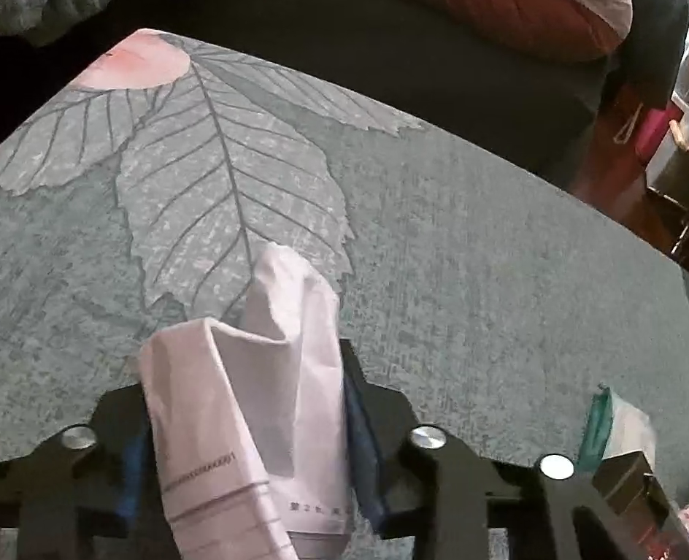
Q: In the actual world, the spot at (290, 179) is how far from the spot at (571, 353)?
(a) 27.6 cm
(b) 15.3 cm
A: (b) 15.3 cm
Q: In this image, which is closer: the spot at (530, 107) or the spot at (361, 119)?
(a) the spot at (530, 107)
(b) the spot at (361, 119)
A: (b) the spot at (361, 119)
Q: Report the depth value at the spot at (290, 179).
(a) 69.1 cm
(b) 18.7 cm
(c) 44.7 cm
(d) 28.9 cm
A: (b) 18.7 cm
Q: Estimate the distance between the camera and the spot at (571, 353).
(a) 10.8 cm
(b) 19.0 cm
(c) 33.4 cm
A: (b) 19.0 cm
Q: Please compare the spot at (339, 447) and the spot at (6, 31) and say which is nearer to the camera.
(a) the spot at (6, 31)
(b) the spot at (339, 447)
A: (b) the spot at (339, 447)
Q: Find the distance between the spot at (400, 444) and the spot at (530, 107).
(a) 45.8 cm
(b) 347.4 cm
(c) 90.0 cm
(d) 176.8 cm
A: (a) 45.8 cm
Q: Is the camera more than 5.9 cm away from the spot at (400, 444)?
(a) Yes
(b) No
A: (a) Yes
